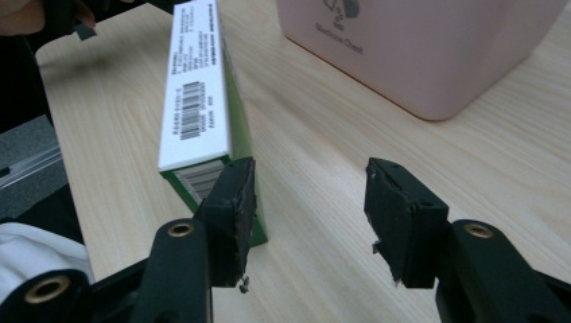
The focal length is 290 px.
For this image, is the camera closer to point (x=234, y=207) or not, when compared with point (x=284, y=139)? Answer yes or no. Answer: Yes.
Is point (x=481, y=41) or point (x=229, y=158) the nearer one? Answer: point (x=229, y=158)
Give the pixel coordinates of the chest. (Use "N/A" if it's out of view.) Answer: (x=432, y=46)
